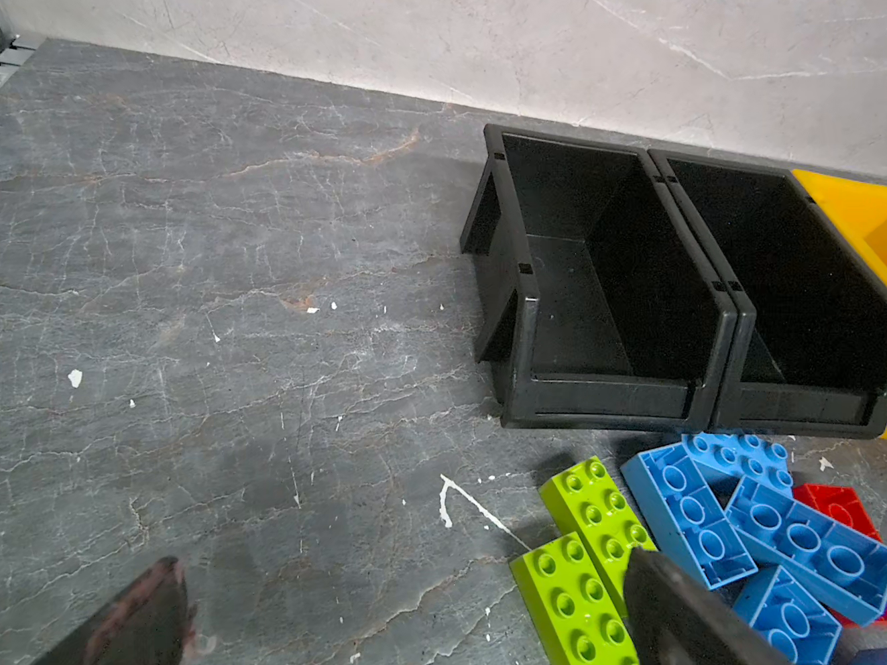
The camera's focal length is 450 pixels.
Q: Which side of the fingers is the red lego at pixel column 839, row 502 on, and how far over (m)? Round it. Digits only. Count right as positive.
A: 0.25
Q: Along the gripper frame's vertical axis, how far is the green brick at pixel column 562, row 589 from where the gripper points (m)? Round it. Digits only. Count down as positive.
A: 0.10
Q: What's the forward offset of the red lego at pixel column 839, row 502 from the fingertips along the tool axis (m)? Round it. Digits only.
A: 0.13
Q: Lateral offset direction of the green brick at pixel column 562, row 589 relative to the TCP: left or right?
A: right
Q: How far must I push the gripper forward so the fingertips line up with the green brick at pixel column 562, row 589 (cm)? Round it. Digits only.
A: 7
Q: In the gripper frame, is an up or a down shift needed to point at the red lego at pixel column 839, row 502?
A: down
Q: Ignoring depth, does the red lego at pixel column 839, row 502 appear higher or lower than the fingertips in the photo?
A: higher
